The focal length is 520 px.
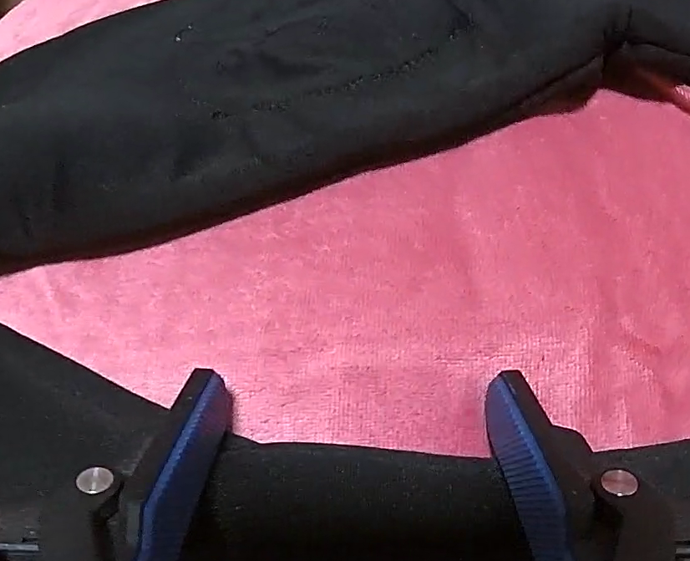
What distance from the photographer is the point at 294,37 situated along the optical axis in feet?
0.614

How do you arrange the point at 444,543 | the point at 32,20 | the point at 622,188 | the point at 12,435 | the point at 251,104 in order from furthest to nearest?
1. the point at 32,20
2. the point at 251,104
3. the point at 622,188
4. the point at 12,435
5. the point at 444,543

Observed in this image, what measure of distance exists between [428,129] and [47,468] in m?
0.153

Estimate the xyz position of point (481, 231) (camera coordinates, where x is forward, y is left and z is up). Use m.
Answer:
(0.143, -0.039, 0.014)

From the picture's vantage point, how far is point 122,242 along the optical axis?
159 millimetres

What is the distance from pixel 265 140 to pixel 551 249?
0.095 meters

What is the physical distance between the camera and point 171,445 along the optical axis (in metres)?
0.088

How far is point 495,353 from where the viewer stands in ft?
0.402

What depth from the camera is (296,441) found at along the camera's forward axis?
0.117 meters

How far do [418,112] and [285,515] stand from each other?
12.8cm

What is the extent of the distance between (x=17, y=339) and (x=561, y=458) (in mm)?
155

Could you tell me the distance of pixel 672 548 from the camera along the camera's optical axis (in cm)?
5.5

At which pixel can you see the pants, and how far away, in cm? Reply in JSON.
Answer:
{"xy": [327, 79], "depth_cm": 17.5}

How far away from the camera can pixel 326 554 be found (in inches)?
3.61

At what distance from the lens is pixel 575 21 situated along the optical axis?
0.173 metres

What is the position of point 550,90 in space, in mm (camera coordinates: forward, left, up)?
(171, -77, 70)

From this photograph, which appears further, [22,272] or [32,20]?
[32,20]

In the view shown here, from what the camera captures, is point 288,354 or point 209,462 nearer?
point 209,462

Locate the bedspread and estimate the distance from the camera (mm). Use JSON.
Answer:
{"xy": [443, 262], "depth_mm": 137}
